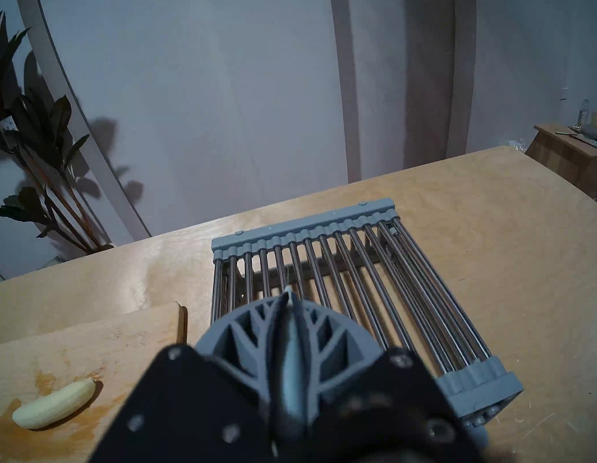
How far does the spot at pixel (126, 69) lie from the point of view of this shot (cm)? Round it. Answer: ~120 cm.
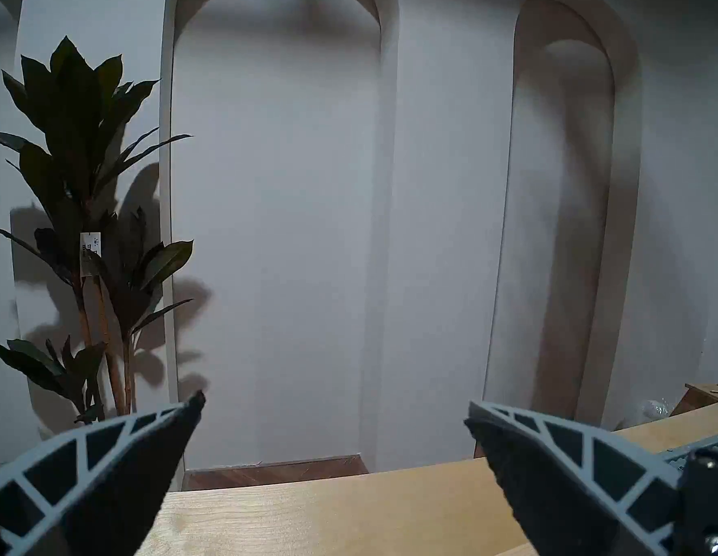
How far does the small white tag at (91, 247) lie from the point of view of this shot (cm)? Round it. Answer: ~105 cm.
